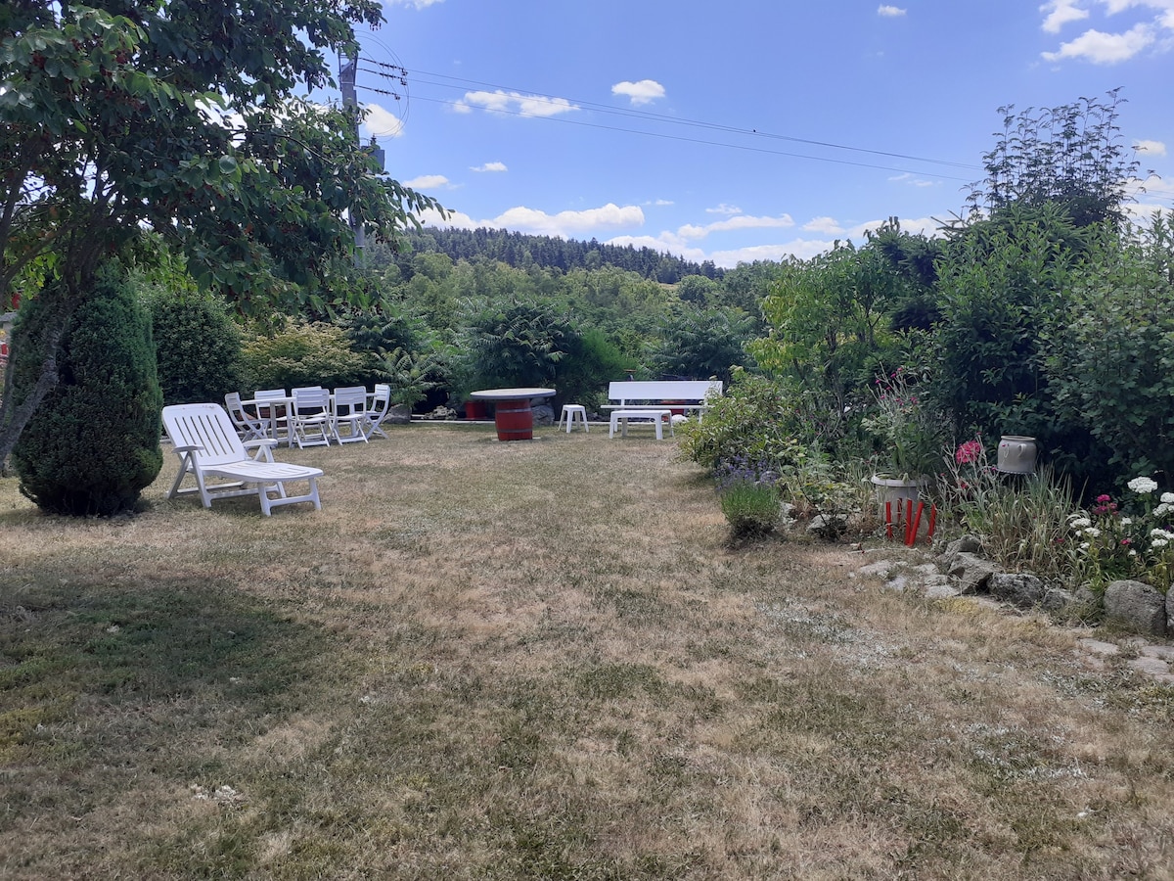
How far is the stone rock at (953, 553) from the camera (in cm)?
461.3
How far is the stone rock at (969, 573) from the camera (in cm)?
427.3
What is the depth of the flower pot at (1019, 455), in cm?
480.9
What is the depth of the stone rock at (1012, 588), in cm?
405.5
